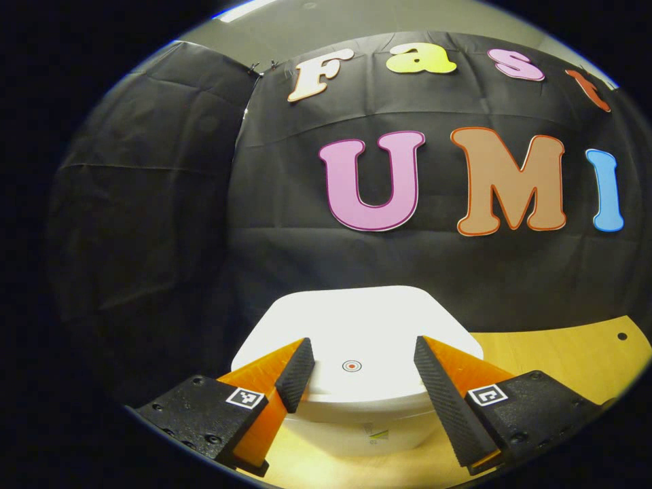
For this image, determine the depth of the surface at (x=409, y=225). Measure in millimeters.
511 millimeters.
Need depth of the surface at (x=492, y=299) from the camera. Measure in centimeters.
42.9 centimeters.
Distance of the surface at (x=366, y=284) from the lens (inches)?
23.7 inches.
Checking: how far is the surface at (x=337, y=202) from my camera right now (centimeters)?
60.2 centimeters.
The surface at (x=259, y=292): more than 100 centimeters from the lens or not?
No.
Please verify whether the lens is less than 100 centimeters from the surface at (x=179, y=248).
Yes.
